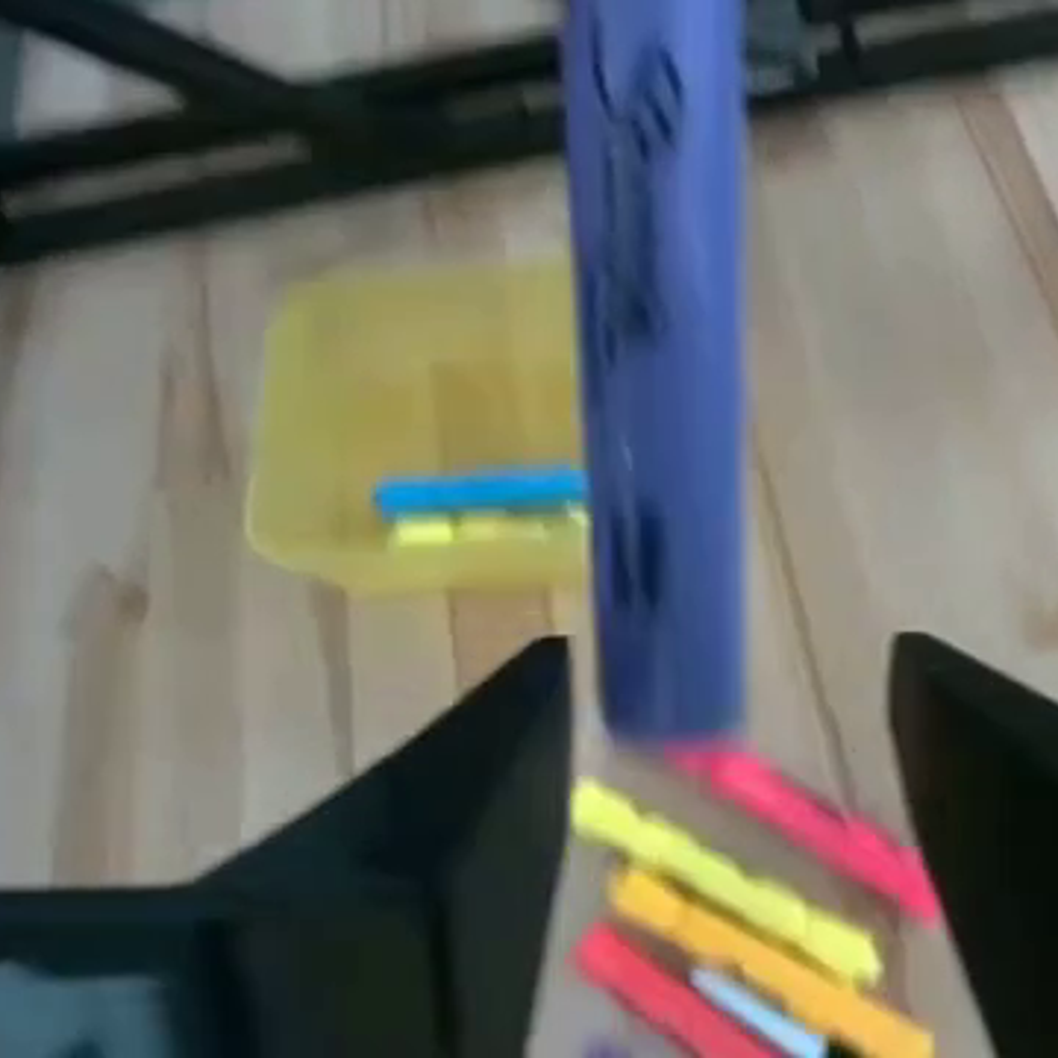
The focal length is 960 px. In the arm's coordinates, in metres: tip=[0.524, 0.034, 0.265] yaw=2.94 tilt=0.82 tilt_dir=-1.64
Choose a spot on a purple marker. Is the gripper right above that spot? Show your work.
Purple marker: at (662, 383)
Going straight down, the gripper lands at: (751, 686)
Gap right in the picture: about -0.007 m
Gap up in the picture: about 0.023 m
Picture right, in the arm's axes = (cos(yaw), sin(yaw)) = (cos(2.94), sin(2.94)) = (-0.980, 0.200)
Picture up, in the arm's axes = (-sin(yaw), cos(yaw)) = (-0.200, -0.980)
Move = gap right * picture right + gap up * picture up = -0.007 * (-0.980, 0.200) + 0.023 * (-0.200, -0.980) = (0.002, -0.024) m
New position = tip + move = (0.524, 0.034) + (0.002, -0.024) = (0.526, 0.010) m
Distance to move = sqrt(0.002^2 + (-0.024)^2) = 0.024 m
Lined up (within 0.02 m)? 0.024 >= 0.02, so no
